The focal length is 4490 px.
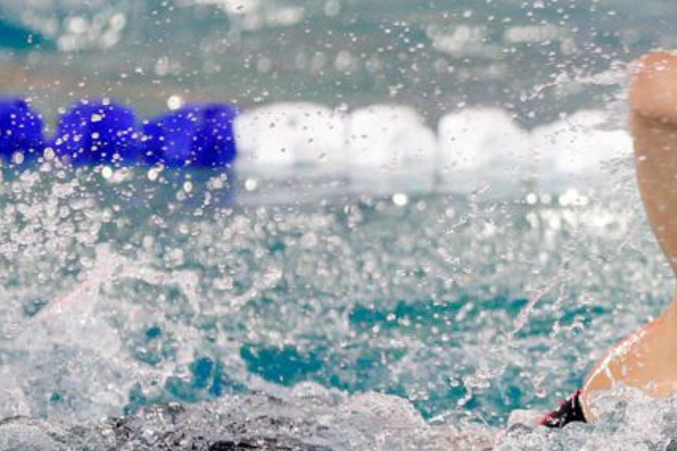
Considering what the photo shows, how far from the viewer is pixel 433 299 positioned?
300 inches

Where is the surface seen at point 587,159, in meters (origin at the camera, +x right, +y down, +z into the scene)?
(0.51, -0.13, 9.11)

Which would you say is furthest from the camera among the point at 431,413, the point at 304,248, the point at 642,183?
the point at 304,248

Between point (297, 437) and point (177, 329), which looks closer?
point (297, 437)

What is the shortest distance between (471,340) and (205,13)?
3.73m

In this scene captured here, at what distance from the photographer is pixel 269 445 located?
5999 millimetres

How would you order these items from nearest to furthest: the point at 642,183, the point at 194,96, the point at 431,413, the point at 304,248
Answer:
the point at 642,183 < the point at 431,413 < the point at 304,248 < the point at 194,96

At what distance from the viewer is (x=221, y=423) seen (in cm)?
611

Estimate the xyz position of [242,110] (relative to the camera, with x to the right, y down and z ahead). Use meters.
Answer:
(-0.20, -0.24, 9.39)

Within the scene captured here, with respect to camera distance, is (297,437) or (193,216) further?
(193,216)

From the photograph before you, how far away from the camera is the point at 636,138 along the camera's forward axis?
5457 mm

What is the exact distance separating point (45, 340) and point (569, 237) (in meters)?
1.62

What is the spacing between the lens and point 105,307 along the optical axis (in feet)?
23.3

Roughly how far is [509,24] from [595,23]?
1.25ft

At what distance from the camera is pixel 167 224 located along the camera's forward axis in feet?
27.2

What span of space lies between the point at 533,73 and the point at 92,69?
3.29 ft

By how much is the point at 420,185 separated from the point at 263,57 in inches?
53.1

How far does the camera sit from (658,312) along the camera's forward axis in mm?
7423

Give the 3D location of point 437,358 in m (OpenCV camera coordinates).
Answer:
(0.16, 0.21, 7.05)

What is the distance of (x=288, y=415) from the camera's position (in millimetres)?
6174

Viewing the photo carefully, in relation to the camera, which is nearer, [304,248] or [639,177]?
[639,177]

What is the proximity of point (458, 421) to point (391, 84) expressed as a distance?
348 cm

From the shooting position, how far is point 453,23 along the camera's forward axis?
10782 millimetres
